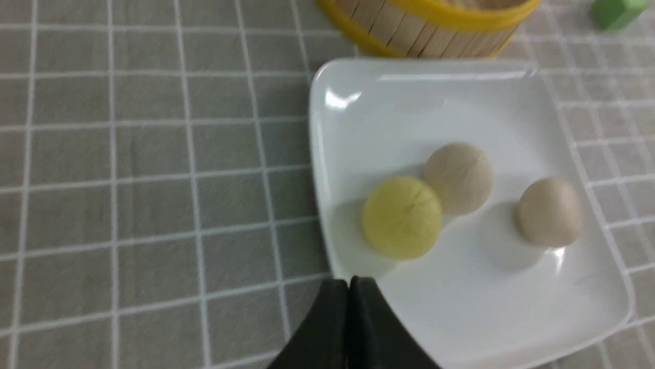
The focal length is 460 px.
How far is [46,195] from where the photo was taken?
0.281 m

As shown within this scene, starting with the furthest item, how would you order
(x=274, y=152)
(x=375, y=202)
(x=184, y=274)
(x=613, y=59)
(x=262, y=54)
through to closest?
(x=613, y=59) > (x=262, y=54) > (x=274, y=152) > (x=375, y=202) > (x=184, y=274)

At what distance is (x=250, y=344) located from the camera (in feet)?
0.919

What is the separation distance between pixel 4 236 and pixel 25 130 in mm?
70

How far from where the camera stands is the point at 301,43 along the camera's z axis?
38.8 cm

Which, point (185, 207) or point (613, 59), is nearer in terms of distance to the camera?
point (185, 207)

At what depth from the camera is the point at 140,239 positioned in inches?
11.29

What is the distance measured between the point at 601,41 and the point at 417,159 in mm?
306

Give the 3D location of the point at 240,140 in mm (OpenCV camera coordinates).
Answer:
(-65, -36, 335)

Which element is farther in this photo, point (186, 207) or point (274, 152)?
point (274, 152)

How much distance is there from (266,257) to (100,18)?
0.215m

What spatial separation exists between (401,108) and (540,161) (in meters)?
0.134

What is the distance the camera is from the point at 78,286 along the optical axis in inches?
10.45

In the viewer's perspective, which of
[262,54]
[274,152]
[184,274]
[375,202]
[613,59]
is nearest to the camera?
[184,274]

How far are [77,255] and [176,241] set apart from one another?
0.056 m

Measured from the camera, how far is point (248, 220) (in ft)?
1.026

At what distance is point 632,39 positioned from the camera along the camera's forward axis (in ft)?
1.752

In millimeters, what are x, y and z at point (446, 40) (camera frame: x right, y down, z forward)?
(95, -122, 378)

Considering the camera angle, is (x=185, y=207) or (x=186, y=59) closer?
(x=185, y=207)

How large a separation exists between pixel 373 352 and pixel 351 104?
0.302 meters

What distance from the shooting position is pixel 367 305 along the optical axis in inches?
3.85

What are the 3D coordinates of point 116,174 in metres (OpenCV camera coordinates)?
(-0.137, -0.010, 0.299)

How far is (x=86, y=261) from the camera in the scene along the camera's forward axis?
0.894ft
